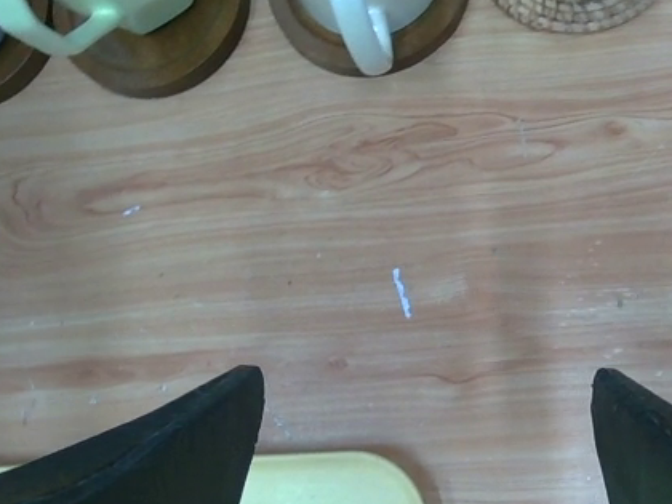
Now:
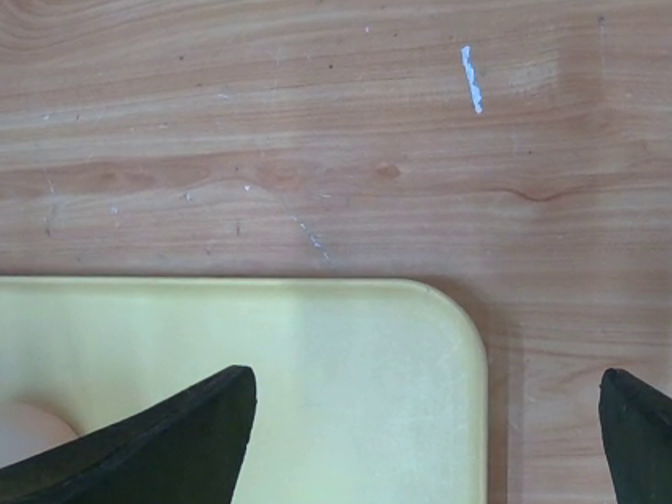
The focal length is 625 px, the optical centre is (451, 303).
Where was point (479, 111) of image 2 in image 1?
[408, 316]
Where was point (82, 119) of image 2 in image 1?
[66, 324]
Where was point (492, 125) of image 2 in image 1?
[418, 327]
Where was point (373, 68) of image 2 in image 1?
[324, 284]
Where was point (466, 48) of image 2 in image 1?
[396, 270]
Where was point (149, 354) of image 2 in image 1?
out of view
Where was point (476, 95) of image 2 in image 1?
[405, 304]
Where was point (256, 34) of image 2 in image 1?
[227, 257]
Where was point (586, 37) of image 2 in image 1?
[484, 263]
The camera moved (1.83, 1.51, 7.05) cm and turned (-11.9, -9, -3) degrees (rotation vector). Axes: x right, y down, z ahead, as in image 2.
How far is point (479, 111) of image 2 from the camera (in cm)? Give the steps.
Match in image 1: (408, 316)
Lens distortion: small
With the camera's turn undone = (408, 316) rotated by (11.9, 9, 3) degrees = (510, 185)
Shift in y = 185 − 111 = 74 px
Pixels from centre = 185 − 303 = -118 px
Depth = (focal length × move down − pixels from centre × move ahead) / shift = (625 × 1.51 − (-118) × 7.05) / 74 = (943.75 − (-831.9)) / 74 = 1775.65 / 74 = 24.0 cm
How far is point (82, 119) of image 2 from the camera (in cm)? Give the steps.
Match in image 1: (66, 324)
Lens distortion: small
With the camera's turn undone = (66, 324) rotated by (11.9, 9, 3) degrees = (188, 180)
Shift in x = 188 − 82 = 106 px
Pixels from centre = 188 − 451 = -263 px
Depth = (focal length × move right − pixels from centre × move ahead) / shift = (625 × 1.83 − (-263) × 7.05) / 106 = (1143.75 − (-1854.15)) / 106 = 2997.9 / 106 = 28.3 cm
